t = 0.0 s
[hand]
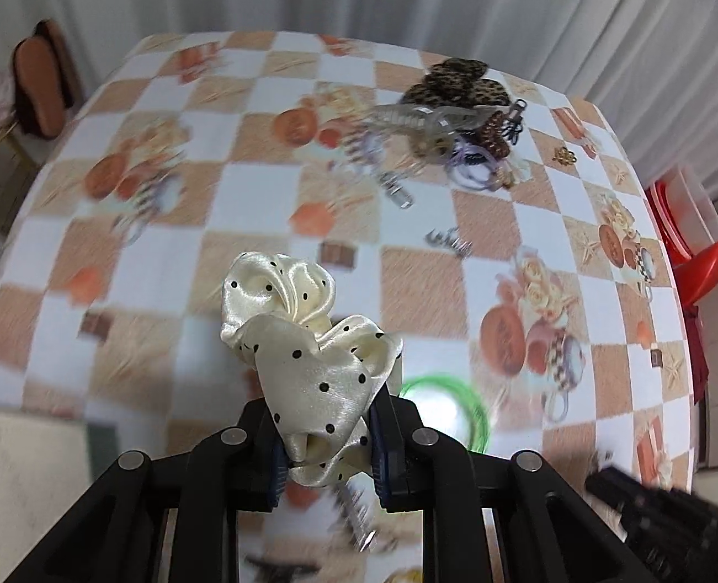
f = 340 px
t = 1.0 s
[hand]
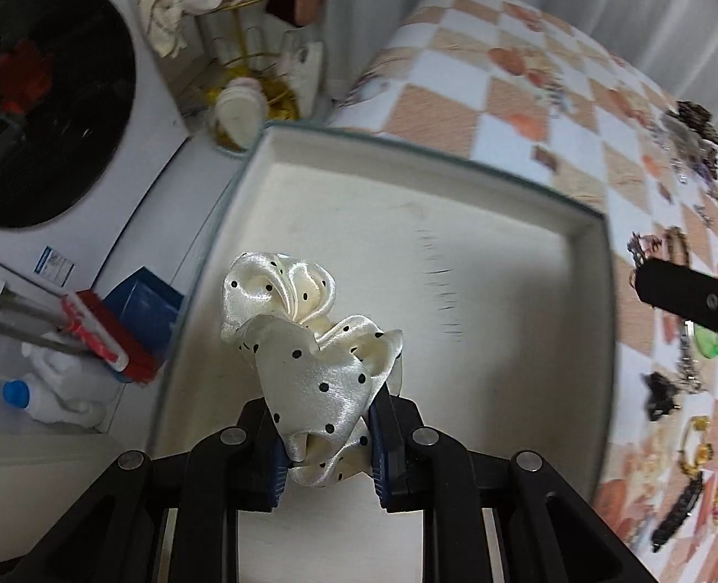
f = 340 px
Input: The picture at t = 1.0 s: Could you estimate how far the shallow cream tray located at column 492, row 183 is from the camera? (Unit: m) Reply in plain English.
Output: In camera coordinates, the shallow cream tray located at column 492, row 183 has a depth of 0.175 metres.
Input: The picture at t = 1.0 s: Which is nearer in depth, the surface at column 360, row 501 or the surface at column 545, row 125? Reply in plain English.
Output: The surface at column 360, row 501 and the surface at column 545, row 125 differ in depth, and the closer of them is the surface at column 360, row 501.
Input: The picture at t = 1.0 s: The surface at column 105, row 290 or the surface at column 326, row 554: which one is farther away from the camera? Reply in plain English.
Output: Looking at the surface at column 105, row 290 and the surface at column 326, row 554, the one further back is the surface at column 105, row 290.
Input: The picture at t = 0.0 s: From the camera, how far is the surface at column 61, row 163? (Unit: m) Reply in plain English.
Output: The camera's distance to the surface at column 61, row 163 comes out to 0.216 metres.
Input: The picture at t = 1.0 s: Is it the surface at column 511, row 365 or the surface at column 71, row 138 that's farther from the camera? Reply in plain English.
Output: From the camera's viewpoint, the farther of the surface at column 511, row 365 and the surface at column 71, row 138 is the surface at column 71, row 138.
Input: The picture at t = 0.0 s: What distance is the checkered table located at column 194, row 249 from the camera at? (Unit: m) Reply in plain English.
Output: The checkered table located at column 194, row 249 appears at a camera distance of 0.217 metres.
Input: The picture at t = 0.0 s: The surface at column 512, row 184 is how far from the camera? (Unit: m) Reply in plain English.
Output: The surface at column 512, row 184 has a depth from the camera of 0.298 metres.
